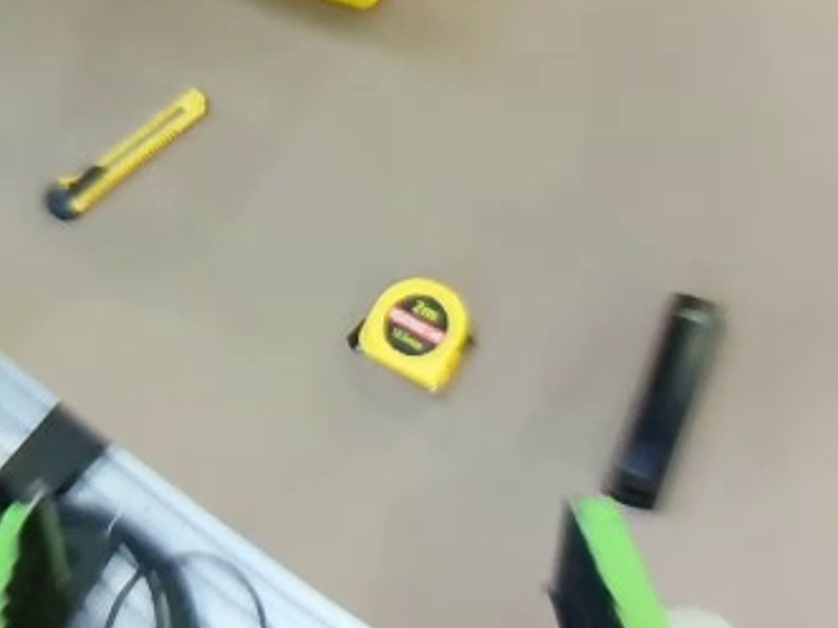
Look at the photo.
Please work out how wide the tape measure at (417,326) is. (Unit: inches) 2.4
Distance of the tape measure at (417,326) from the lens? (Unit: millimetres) 538
